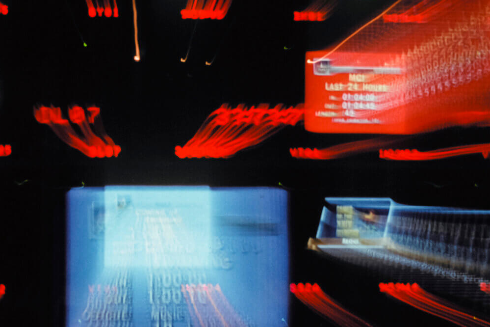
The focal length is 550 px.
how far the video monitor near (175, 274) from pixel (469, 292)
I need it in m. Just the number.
0.603

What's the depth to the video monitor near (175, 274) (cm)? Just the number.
105.2

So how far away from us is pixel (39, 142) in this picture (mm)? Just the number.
1040

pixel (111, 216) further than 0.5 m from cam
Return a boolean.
true

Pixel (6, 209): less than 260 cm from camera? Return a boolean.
true

